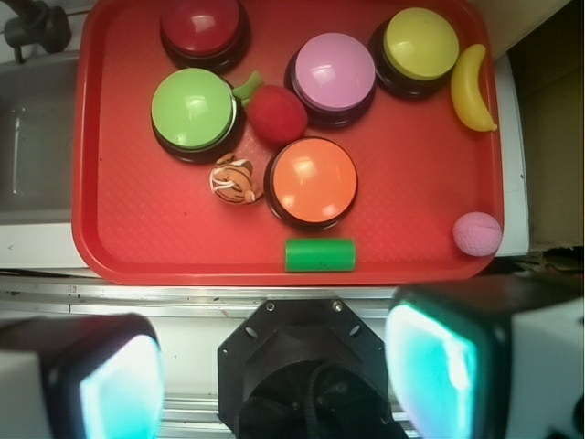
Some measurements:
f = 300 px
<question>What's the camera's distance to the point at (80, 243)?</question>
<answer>~27.1 cm</answer>
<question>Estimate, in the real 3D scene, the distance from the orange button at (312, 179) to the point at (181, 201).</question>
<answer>~12.6 cm</answer>
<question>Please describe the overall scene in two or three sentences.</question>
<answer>A red tray holds several round, domed buttons in different colours, together with small toys and a green cylinder. A grey sink basin is partly visible on the left. Parts of the gripper, including two glowing blue-green pads, appear along the lower edge of the view.</answer>
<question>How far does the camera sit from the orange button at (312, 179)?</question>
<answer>~25.5 cm</answer>
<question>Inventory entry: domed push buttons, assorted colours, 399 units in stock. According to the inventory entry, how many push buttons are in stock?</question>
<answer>399 units</answer>
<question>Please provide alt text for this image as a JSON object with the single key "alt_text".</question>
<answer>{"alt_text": "A red tray seen from above, holding five round coloured buttons, a toy banana, a red plush fruit, a pink ball, a green cylinder and a small striped toy."}</answer>
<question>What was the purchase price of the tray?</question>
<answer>The photo cannot show that.</answer>
